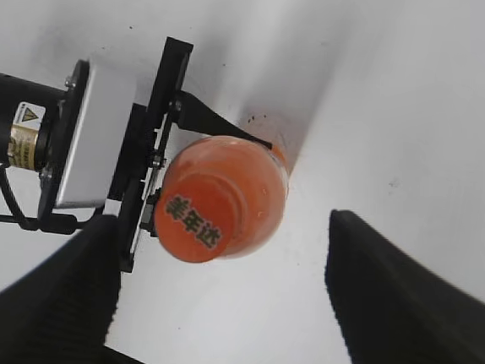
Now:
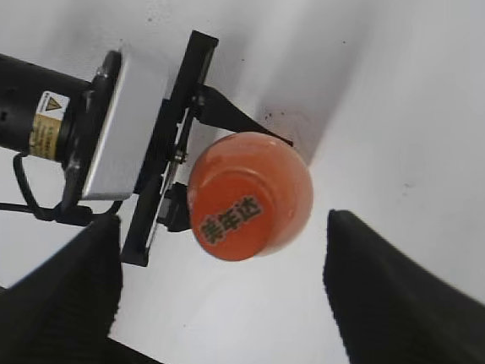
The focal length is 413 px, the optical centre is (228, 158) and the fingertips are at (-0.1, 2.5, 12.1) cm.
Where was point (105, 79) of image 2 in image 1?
[73, 89]
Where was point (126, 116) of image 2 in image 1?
[95, 124]
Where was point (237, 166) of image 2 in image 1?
[201, 172]
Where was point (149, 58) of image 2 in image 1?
[118, 67]
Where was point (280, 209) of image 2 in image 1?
[245, 211]
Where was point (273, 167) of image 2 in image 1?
[238, 172]
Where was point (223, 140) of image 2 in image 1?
[194, 146]
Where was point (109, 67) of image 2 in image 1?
[77, 76]
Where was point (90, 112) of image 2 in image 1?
[62, 122]
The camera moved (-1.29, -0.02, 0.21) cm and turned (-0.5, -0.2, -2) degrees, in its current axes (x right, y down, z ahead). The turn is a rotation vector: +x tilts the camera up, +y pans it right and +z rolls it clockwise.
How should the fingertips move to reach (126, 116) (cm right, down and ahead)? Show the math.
Match in image 1: (95, 124)
Lens distortion: small
With the camera's turn undone = (95, 124) rotated by (0.5, 0.2, 2) degrees = (98, 116)
Parallax in x = 98 − 126 = -28 px
Pixels from centre = 98 − 228 = -130 px
Depth = (focal length × move right − pixels from centre × move ahead) ÷ parallax = (413 × (-1.29) − (-130) × 0.21) ÷ (-28) = (-532.77 − (-27.3)) ÷ (-28) = -505.47 ÷ (-28) = 18.1 cm
Right of the camera = (x − centre x) × depth ÷ focal length = (126 − 228) × 18.1 ÷ 413 = -4.5 cm
Down from the camera = (y − centre y) × depth ÷ focal length = (116 − 158) × 18.1 ÷ 413 = -1.8 cm
From the fingertips = (right, down, depth) − fingertips = (-4.5, -1.8, 18.1) − (-0.1, 2.5, 12.1) = (-4.4, -4.3, 6.0) cm
Would closing now pinch that exact spot? no
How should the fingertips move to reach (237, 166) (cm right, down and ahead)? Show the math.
Match in image 1: (201, 172)
Lens distortion: small
With the camera's turn undone = (201, 172) rotated by (0.5, 0.2, 2) degrees = (202, 167)
Parallax in x = 202 − 237 = -35 px
Pixels from centre = 202 − 228 = -26 px
Depth = (focal length × move right − pixels from centre × move ahead) ÷ parallax = (413 × (-1.29) − (-26) × 0.21) ÷ (-35) = (-532.77 − (-5.46)) ÷ (-35) = -527.31 ÷ (-35) = 15.1 cm
Right of the camera = (x − centre x) × depth ÷ focal length = (237 − 228) × 15.1 ÷ 413 = 0.3 cm
Down from the camera = (y − centre y) × depth ÷ focal length = (166 − 158) × 15.1 ÷ 413 = 0.3 cm
From the fingertips = (right, down, depth) − fingertips = (0.3, 0.3, 15.1) − (-0.1, 2.5, 12.1) = (0.4, -2.2, 3.0) cm
Would closing now pinch that exact spot? no
